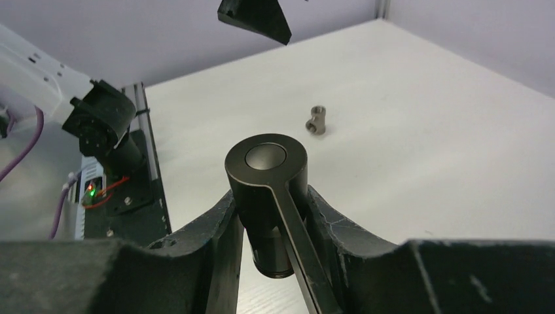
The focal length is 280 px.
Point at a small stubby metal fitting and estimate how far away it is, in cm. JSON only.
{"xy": [315, 124], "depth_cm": 48.1}
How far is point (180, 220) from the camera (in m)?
0.410
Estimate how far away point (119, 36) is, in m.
0.631
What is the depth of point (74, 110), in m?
0.365
